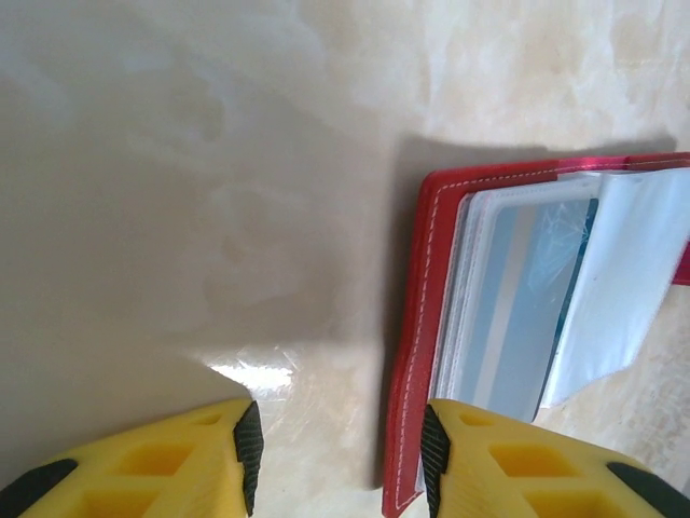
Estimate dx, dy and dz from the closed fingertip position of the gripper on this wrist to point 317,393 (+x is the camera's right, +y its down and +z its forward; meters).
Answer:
(-0.006, -0.003, 0.009)

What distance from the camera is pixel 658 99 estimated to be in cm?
15.6

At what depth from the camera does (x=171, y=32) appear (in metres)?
0.061

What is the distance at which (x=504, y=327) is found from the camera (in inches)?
4.95

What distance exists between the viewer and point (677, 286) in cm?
24.9

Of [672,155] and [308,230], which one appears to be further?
[672,155]

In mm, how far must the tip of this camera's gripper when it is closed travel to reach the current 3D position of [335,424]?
19

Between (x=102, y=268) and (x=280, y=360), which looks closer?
(x=102, y=268)

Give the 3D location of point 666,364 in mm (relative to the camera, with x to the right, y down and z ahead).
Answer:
(233, 72, 297)

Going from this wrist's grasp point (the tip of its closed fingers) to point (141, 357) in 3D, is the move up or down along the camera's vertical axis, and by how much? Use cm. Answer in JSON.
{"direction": "up", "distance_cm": 1.7}

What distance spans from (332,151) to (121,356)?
0.053 m

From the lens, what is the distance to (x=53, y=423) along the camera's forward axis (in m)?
0.069

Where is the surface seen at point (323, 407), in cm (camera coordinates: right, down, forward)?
(-0.3, 3.6, 10.6)

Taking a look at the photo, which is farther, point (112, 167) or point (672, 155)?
point (672, 155)

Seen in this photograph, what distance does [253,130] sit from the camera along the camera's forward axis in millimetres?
72

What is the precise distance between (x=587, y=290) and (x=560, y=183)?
53 mm

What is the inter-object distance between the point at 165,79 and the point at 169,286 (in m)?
0.033

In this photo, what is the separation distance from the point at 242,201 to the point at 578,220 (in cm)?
10.3

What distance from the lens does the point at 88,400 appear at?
7.2 centimetres

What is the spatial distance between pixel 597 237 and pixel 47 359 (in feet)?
0.497

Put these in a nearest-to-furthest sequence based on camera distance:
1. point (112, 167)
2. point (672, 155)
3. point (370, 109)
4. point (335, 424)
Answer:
point (112, 167), point (370, 109), point (335, 424), point (672, 155)

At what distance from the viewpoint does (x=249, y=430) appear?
8.6cm

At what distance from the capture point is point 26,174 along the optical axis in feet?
0.185

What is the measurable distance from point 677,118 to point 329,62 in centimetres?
17.0

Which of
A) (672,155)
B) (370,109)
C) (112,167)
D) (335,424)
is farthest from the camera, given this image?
(672,155)

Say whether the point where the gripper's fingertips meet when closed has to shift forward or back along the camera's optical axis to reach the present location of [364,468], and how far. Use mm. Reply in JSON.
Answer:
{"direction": "forward", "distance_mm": 31}

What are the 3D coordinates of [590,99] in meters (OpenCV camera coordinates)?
(0.078, -0.050, 0.129)
